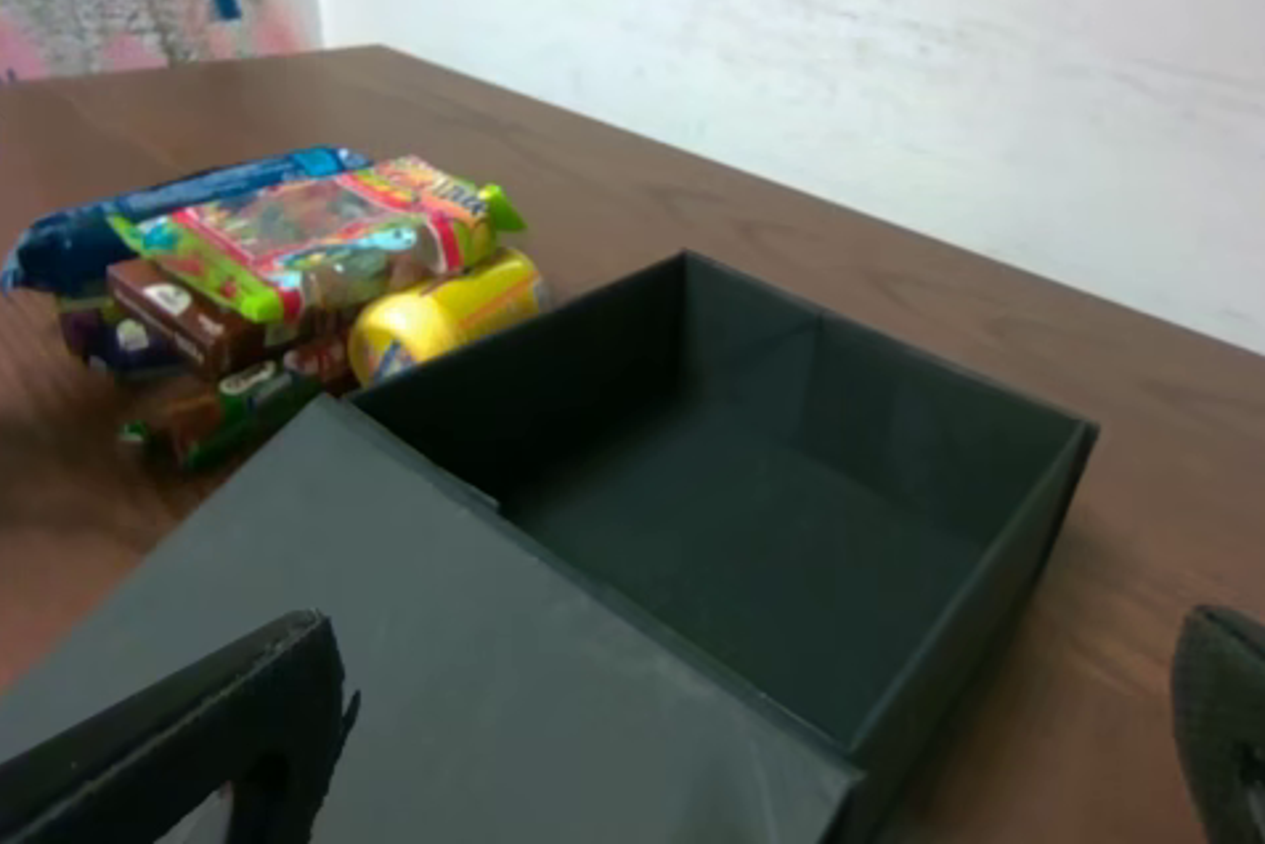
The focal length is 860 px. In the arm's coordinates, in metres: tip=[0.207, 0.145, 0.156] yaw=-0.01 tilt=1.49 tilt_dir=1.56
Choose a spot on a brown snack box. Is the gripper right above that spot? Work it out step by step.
Brown snack box: at (216, 338)
Where the gripper would land: below the image
Gap right in the image ≈ -0.205 m
Gap up in the image ≈ 0.236 m
Image right, in the arm's axes = (cos(yaw), sin(yaw)) = (cos(-0.01), sin(-0.01)) = (1.000, -0.010)
Image up, in the arm's axes = (-sin(yaw), cos(yaw)) = (0.010, 1.000)
Move = gap right * image right + gap up * image up = -0.205 * (1.000, -0.010) + 0.236 * (0.010, 1.000) = (-0.203, 0.238) m
Target = tip + move = (0.207, 0.145) + (-0.203, 0.238) = (0.004, 0.383) m
Length of the move = sqrt((-0.203)^2 + 0.238^2) = 0.313 m
Lined up (within 0.02 m)? 0.313 >= 0.02, so no
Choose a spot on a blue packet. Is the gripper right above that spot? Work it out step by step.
Blue packet: at (64, 256)
Where the gripper would land: below the image
Gap right in the image ≈ -0.300 m
Gap up in the image ≈ 0.288 m
Image right, in the arm's axes = (cos(yaw), sin(yaw)) = (cos(-0.01), sin(-0.01)) = (1.000, -0.010)
Image up, in the arm's axes = (-sin(yaw), cos(yaw)) = (0.010, 1.000)
Move = gap right * image right + gap up * image up = -0.300 * (1.000, -0.010) + 0.288 * (0.010, 1.000) = (-0.297, 0.291) m
Target = tip + move = (0.207, 0.145) + (-0.297, 0.291) = (-0.090, 0.436) m
Length of the move = sqrt((-0.297)^2 + 0.291^2) = 0.416 m
Lined up (within 0.02 m)? 0.416 >= 0.02, so no
